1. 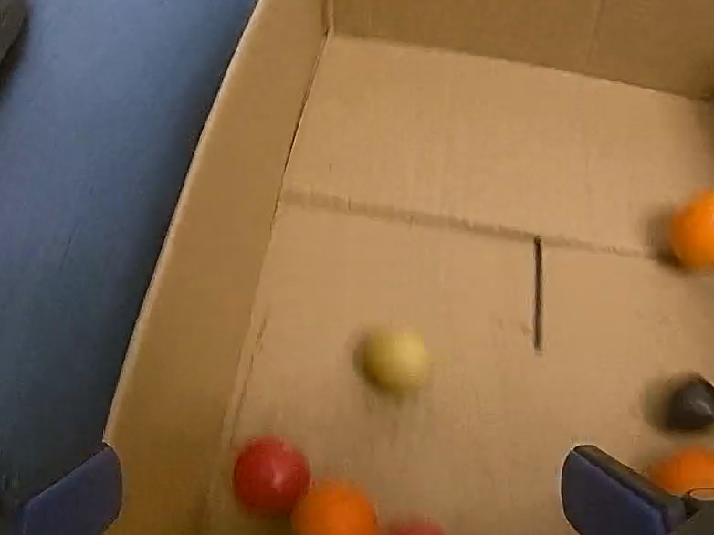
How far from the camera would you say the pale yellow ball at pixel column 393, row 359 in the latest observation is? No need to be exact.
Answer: 28 cm
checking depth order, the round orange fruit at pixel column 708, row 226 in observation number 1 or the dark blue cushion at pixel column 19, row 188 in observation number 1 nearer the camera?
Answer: The dark blue cushion
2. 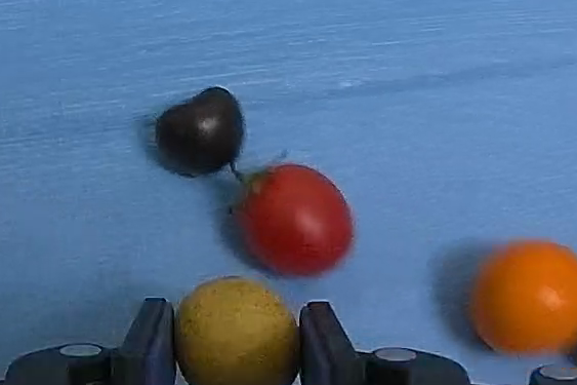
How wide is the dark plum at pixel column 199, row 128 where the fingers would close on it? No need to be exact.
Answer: 3 cm
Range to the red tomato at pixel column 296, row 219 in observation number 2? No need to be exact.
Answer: 21 cm
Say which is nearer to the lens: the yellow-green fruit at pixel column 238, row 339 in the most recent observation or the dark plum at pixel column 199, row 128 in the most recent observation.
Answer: The yellow-green fruit
